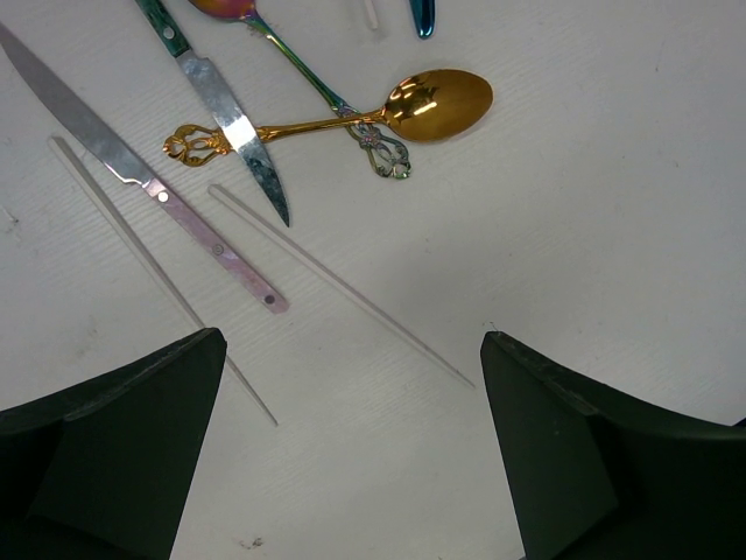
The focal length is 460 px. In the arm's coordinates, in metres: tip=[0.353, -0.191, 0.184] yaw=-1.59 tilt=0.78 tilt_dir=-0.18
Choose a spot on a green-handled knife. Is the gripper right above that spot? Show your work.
Green-handled knife: at (201, 70)
Going straight down, the gripper lands at: (322, 284)
Offset right in the picture ≈ -0.074 m
Offset up in the picture ≈ 0.133 m
Picture right, in the arm's axes = (cos(yaw), sin(yaw)) = (cos(-1.59), sin(-1.59)) = (-0.019, -1.000)
Picture up, in the arm's axes = (-sin(yaw), cos(yaw)) = (1.000, -0.019)
Move = offset right * picture right + offset up * picture up = -0.074 * (-0.019, -1.000) + 0.133 * (1.000, -0.019) = (0.134, 0.071) m
Target = tip + move = (0.353, -0.191) + (0.134, 0.071) = (0.487, -0.120) m
Distance to move = sqrt(0.134^2 + 0.071^2) = 0.152 m
Lined up (within 0.02 m)? 0.152 >= 0.02, so no
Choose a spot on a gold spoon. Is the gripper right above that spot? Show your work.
Gold spoon: at (434, 105)
Going straight down, the gripper lands at: (322, 284)
Offset right in the picture ≈ 0.068 m
Offset up in the picture ≈ 0.112 m
Picture right, in the arm's axes = (cos(yaw), sin(yaw)) = (cos(-1.59), sin(-1.59)) = (-0.019, -1.000)
Picture up, in the arm's axes = (-sin(yaw), cos(yaw)) = (1.000, -0.019)
Move = offset right * picture right + offset up * picture up = 0.068 * (-0.019, -1.000) + 0.112 * (1.000, -0.019) = (0.111, -0.070) m
Target = tip + move = (0.353, -0.191) + (0.111, -0.070) = (0.464, -0.261) m
Distance to move = sqrt(0.111^2 + (-0.070)^2) = 0.131 m
Lined up (within 0.02 m)? 0.131 >= 0.02, so no
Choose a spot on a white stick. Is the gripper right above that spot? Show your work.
White stick: at (237, 207)
Going straight down, the gripper lands at: (322, 284)
Offset right in the picture ≈ -0.055 m
Offset up in the picture ≈ 0.051 m
Picture right, in the arm's axes = (cos(yaw), sin(yaw)) = (cos(-1.59), sin(-1.59)) = (-0.019, -1.000)
Picture up, in the arm's axes = (-sin(yaw), cos(yaw)) = (1.000, -0.019)
Move = offset right * picture right + offset up * picture up = -0.055 * (-0.019, -1.000) + 0.051 * (1.000, -0.019) = (0.052, 0.054) m
Target = tip + move = (0.353, -0.191) + (0.052, 0.054) = (0.405, -0.137) m
Distance to move = sqrt(0.052^2 + 0.054^2) = 0.075 m
Lined up (within 0.02 m)? 0.075 >= 0.02, so no
